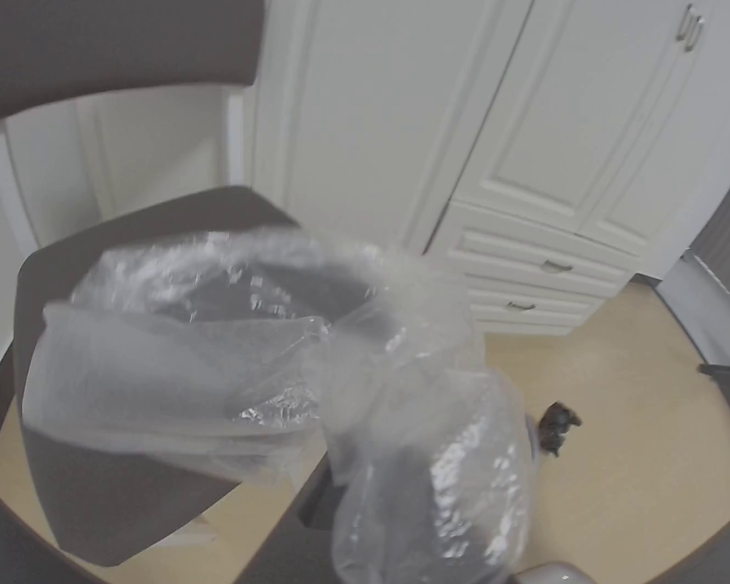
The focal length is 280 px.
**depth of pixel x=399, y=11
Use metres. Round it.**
approx. 0.31 metres

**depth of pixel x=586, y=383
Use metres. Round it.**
approx. 0.88 metres

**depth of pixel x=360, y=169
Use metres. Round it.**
approx. 0.51 metres

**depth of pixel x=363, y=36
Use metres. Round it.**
approx. 0.34 metres

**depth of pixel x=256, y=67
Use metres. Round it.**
approx. 0.33 metres

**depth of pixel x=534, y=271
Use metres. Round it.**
approx. 0.72 metres

